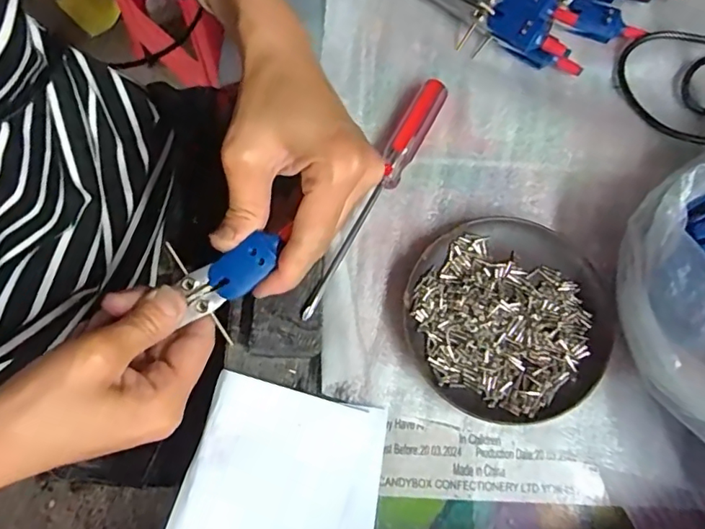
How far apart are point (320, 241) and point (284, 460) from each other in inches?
5.17

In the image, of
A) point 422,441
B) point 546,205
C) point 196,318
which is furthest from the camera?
point 546,205

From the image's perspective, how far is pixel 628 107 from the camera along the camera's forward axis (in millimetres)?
367

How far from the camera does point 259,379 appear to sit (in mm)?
312

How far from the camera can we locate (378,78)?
37.5cm

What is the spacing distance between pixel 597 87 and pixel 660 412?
8.57 inches

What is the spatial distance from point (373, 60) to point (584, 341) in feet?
0.764

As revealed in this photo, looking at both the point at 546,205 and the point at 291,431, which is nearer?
the point at 291,431

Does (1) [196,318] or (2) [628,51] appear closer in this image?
(1) [196,318]

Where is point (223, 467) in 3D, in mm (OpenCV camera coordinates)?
(-73, 115, 303)

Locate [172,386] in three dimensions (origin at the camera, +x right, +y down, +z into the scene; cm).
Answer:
(-8.3, 5.6, 24.7)

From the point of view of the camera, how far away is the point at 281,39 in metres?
0.261

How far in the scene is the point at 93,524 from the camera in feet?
2.794

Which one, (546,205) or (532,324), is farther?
(546,205)

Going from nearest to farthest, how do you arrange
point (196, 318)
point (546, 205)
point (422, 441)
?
point (196, 318) < point (422, 441) < point (546, 205)

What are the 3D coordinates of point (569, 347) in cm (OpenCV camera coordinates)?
(12.6, 4.8, 31.0)

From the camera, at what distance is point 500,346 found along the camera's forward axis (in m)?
0.309

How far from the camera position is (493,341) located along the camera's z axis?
0.309 metres

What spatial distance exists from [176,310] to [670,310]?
9.83 inches

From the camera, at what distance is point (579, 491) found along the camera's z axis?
0.297 m

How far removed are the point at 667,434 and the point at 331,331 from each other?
0.200m

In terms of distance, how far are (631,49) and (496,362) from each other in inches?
9.60

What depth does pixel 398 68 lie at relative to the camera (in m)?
0.373
